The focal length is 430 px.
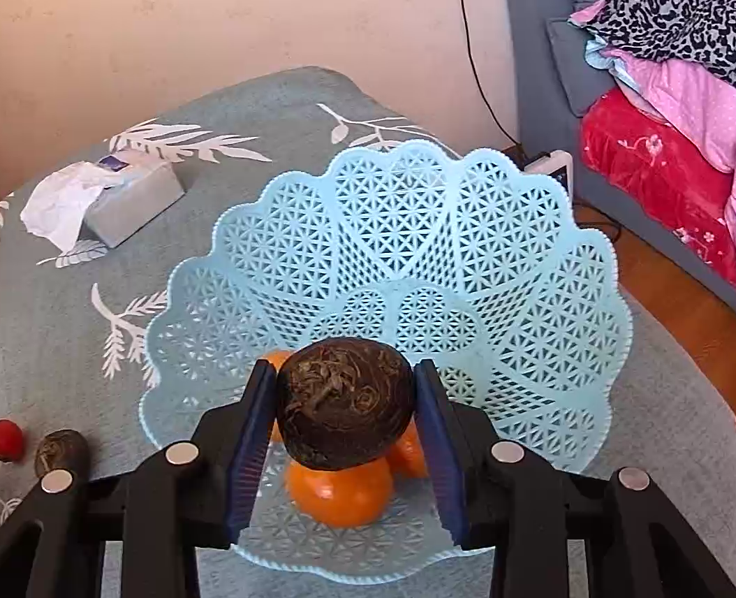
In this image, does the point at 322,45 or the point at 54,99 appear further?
the point at 322,45

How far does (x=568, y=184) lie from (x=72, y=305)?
136.2 centimetres

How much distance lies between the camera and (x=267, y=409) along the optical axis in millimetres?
106

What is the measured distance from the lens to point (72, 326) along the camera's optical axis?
282 millimetres

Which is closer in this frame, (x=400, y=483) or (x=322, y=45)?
(x=400, y=483)

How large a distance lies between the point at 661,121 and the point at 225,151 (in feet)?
3.80

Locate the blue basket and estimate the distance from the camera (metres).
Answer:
(486,255), 0.223 metres

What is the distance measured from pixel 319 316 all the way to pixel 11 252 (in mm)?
422

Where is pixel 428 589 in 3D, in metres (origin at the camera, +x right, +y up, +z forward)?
(0.026, -0.116, 0.141)

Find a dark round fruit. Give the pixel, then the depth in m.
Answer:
(344, 403), 0.109 m

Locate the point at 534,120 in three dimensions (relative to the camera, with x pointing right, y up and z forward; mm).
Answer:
(609, 627, 1368)

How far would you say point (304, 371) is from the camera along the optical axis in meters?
0.12

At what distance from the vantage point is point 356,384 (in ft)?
0.37

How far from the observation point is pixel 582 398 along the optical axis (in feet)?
0.47

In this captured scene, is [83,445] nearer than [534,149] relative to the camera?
Yes

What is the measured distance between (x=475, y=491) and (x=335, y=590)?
0.12 m

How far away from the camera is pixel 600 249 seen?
0.16 meters

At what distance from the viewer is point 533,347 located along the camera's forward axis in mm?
189

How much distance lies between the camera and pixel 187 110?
0.48 meters
